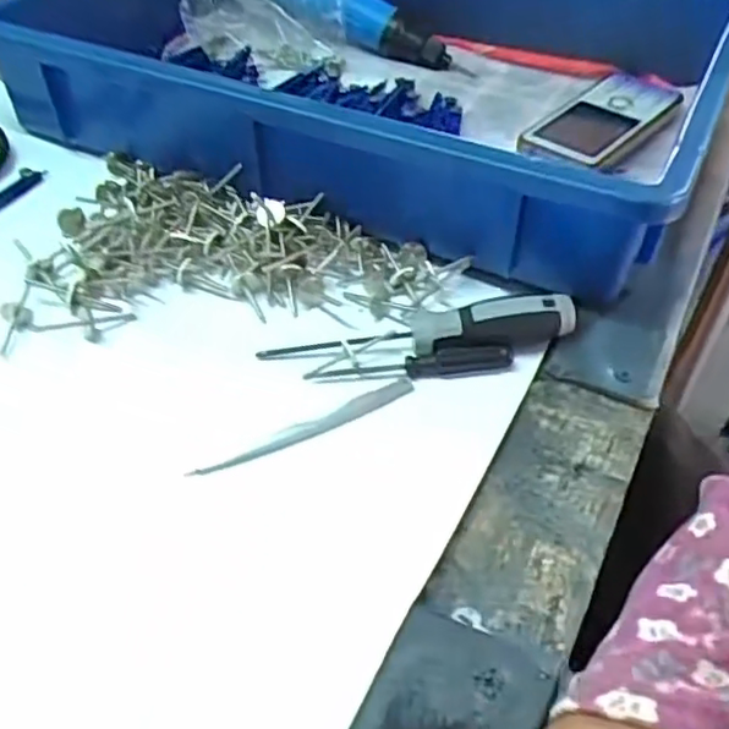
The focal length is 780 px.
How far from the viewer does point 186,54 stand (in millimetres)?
614

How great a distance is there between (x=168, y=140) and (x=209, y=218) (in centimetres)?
8.3

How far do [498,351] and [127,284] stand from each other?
0.192 m

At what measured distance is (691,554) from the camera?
233mm

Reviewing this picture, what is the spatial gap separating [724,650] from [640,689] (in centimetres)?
2.5

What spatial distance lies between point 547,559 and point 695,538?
6.7 cm

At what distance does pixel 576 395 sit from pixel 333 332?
0.398ft

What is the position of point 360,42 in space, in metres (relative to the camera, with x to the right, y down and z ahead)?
(-0.003, -0.257, 0.620)

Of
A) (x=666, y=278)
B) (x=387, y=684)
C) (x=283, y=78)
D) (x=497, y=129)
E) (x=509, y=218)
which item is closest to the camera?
(x=387, y=684)

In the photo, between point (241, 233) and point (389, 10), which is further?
point (389, 10)

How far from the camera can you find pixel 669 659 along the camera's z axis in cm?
20.0

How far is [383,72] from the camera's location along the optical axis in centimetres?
58.7

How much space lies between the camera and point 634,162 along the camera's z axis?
0.487 m

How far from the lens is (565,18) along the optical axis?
58.2 cm

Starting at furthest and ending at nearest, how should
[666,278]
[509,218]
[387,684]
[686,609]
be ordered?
[666,278] → [509,218] → [387,684] → [686,609]

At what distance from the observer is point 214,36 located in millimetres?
611

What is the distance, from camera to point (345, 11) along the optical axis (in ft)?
1.980

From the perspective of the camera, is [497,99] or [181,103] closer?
[181,103]

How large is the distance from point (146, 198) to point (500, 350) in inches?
8.83

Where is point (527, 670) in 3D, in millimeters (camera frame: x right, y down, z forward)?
(53, 99, 250)

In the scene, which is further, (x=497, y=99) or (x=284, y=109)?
(x=497, y=99)

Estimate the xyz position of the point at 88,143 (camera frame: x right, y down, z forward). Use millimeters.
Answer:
(-182, -146, 514)

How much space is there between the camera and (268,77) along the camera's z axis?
602mm
